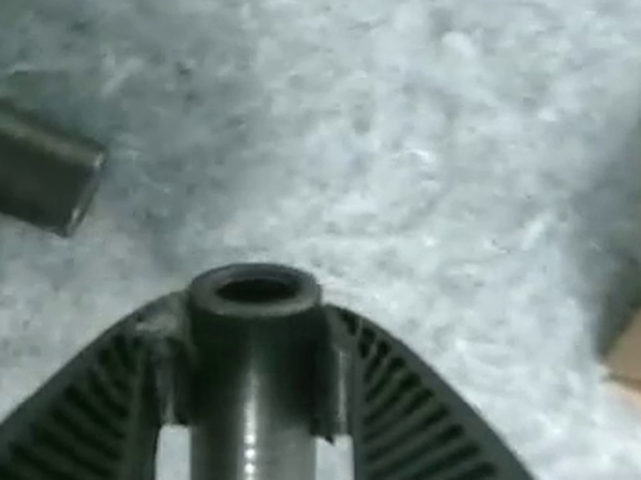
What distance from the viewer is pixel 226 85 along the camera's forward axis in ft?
0.524

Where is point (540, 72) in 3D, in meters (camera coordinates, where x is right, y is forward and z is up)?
(0.047, 0.176, 0.036)

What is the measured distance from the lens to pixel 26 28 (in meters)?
0.150

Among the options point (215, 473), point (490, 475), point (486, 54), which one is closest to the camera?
point (490, 475)

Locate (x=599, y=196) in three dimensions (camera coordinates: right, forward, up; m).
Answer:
(0.060, 0.179, 0.009)

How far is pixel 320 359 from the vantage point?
11.6 centimetres

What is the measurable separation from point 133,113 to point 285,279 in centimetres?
5.4

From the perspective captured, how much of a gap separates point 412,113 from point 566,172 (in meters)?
0.036

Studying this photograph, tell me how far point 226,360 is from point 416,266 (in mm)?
68

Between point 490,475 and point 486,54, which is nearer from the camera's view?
point 490,475

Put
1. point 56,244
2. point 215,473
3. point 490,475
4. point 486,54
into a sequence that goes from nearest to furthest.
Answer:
point 490,475 → point 215,473 → point 56,244 → point 486,54

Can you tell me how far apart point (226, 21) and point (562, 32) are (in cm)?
7.3

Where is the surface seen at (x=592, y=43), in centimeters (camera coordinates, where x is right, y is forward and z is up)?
(5.9, 17.9, 4.3)

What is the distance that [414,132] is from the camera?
6.66 inches

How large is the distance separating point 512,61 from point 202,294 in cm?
9.3

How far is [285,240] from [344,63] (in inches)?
1.48

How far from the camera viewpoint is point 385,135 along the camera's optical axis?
0.168 meters

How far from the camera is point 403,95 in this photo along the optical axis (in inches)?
6.63

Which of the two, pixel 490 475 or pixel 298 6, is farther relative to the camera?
pixel 298 6

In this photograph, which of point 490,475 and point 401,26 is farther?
point 401,26

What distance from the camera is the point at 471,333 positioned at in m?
0.172

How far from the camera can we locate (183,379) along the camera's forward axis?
11.3 cm

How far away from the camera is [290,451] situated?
0.118 meters
